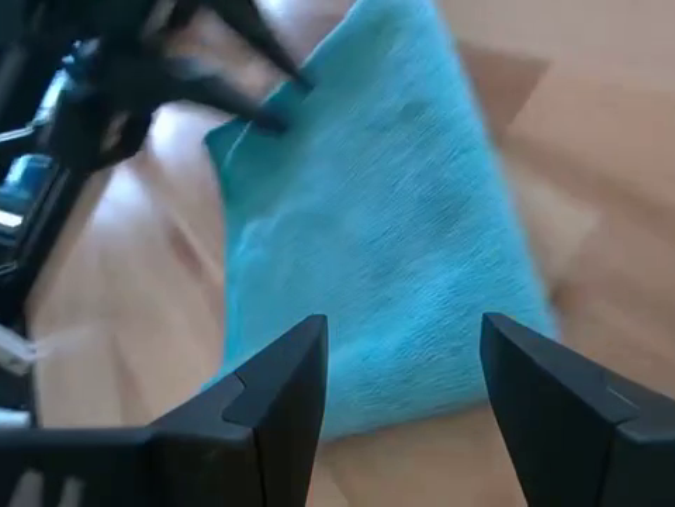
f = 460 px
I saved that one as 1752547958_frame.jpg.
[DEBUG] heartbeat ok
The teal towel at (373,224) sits 21 centimetres from the camera.
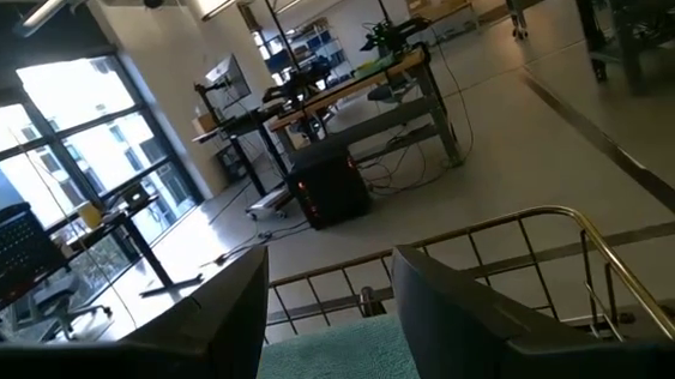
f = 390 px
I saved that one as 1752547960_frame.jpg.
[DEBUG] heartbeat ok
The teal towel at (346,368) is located 15 centimetres from the end effector's fingertips.
